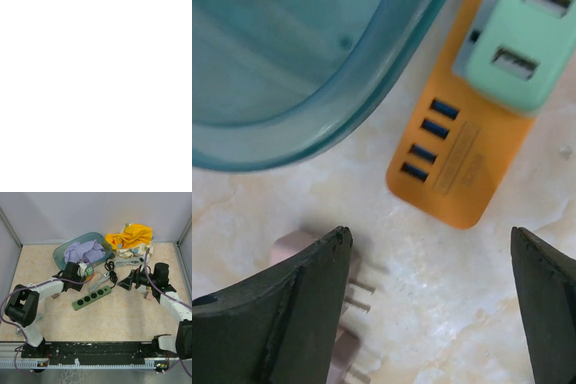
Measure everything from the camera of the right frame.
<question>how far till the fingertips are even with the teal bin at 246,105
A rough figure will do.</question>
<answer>9 cm</answer>
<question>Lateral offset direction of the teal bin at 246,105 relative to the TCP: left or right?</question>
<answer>left</answer>
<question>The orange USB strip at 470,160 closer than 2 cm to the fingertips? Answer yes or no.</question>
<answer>no</answer>
